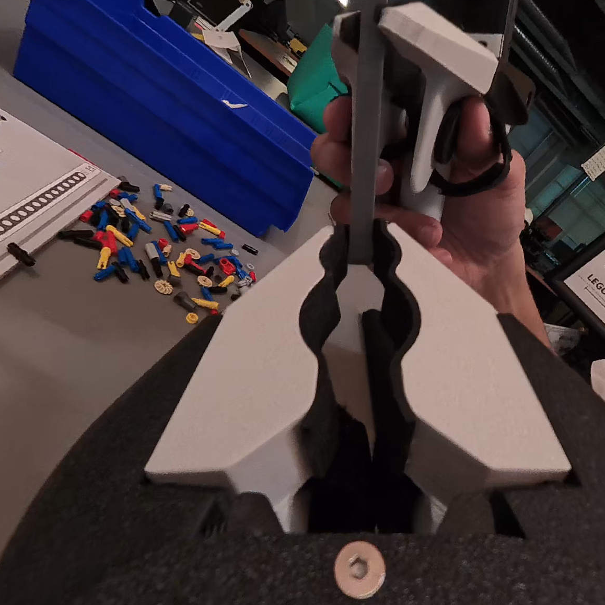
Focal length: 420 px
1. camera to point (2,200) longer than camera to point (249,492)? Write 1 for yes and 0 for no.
1
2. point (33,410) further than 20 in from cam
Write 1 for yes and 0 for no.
0
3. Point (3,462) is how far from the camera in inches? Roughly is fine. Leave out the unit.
8
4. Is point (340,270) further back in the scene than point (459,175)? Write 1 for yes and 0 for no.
0
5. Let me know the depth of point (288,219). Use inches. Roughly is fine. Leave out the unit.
18
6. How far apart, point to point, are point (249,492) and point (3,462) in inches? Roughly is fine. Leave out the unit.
7
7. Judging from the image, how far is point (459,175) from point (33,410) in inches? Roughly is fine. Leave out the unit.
9
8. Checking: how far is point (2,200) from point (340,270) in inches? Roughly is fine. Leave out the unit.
11
